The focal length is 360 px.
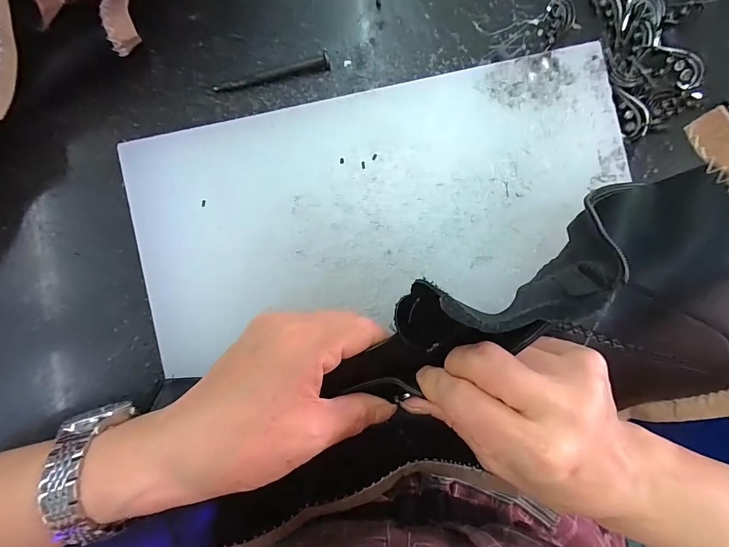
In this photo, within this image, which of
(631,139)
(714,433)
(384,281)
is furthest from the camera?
(714,433)

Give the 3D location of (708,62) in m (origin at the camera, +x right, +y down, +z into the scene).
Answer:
(0.235, -0.144, 0.246)

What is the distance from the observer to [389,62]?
24.8 centimetres

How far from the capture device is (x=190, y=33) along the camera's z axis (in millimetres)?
251

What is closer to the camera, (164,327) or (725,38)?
(164,327)

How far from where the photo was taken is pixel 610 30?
246 millimetres

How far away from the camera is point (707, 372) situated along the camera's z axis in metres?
0.21

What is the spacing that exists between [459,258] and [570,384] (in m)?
0.09

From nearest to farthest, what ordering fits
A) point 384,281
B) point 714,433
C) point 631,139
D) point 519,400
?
point 519,400, point 384,281, point 631,139, point 714,433

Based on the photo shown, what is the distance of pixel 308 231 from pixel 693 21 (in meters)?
0.30

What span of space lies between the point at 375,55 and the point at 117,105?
0.18 metres

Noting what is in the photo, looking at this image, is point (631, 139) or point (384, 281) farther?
point (631, 139)

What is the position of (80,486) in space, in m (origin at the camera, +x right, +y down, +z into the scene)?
(-0.108, 0.081, 0.137)

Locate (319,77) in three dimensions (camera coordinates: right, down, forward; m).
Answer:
(-0.031, -0.135, 0.248)

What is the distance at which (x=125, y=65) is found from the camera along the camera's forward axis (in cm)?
24.4

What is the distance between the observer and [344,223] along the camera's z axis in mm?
218

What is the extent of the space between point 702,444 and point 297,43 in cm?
55.4

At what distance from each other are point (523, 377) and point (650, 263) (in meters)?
0.10

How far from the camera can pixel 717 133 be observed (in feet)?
0.53

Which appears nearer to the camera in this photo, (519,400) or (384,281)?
(519,400)

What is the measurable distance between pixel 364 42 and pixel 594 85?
14.9 cm

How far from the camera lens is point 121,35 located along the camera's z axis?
220 mm

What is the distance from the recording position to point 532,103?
0.22 metres
